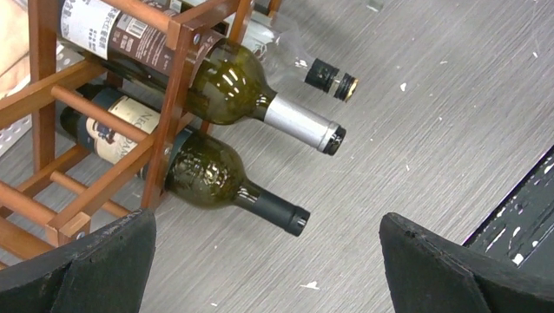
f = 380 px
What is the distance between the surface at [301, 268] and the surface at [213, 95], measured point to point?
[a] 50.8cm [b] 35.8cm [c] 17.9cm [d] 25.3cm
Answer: d
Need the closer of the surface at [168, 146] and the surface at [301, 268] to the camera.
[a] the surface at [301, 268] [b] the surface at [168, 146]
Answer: b
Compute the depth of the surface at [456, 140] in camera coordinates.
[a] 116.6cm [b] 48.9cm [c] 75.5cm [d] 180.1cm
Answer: b
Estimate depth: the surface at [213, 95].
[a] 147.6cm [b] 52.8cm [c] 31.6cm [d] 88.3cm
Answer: c
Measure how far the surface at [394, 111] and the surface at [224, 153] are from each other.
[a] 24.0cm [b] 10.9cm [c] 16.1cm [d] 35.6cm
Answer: a
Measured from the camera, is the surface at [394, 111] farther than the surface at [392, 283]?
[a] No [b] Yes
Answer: b
